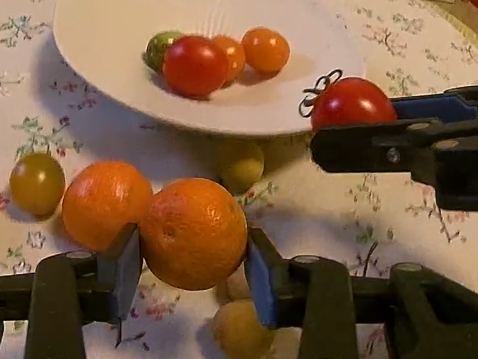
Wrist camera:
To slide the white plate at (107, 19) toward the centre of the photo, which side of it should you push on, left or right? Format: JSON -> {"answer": "left"}
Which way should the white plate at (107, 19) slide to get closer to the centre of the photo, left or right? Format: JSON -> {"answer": "right"}
